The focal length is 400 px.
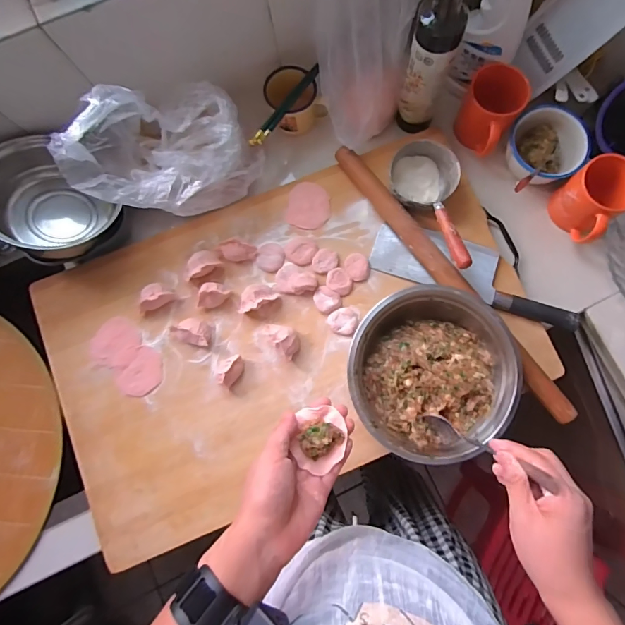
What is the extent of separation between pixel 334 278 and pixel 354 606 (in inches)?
14.55

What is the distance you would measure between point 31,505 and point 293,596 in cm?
41.7

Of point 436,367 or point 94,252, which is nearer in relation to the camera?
point 436,367

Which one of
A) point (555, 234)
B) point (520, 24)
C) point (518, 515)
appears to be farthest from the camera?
point (555, 234)

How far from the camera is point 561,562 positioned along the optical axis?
333 mm

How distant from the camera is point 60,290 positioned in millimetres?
604

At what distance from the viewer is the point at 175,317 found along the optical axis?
1.932 ft

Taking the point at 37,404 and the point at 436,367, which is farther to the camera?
the point at 37,404

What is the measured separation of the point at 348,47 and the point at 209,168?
0.787ft

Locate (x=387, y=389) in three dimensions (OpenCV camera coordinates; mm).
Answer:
(99, 98, 522)

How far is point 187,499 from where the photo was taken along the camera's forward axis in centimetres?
55.3

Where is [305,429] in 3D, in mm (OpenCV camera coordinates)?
(-6, 117, 420)

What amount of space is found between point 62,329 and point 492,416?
59.6 centimetres

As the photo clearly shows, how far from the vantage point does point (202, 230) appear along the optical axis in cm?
60.4

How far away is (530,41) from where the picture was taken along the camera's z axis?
56.5cm

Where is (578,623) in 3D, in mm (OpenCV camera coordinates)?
(211, 244, 319)

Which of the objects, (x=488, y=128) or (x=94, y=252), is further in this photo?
(x=94, y=252)

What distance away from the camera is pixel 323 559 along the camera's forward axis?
43.6 cm

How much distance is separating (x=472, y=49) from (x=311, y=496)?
0.618 meters

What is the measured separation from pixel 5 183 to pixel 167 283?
0.233 m

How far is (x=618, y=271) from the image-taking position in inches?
21.92

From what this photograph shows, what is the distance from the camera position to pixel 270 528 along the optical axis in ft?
1.130

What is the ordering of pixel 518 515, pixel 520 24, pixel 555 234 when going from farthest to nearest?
1. pixel 555 234
2. pixel 520 24
3. pixel 518 515
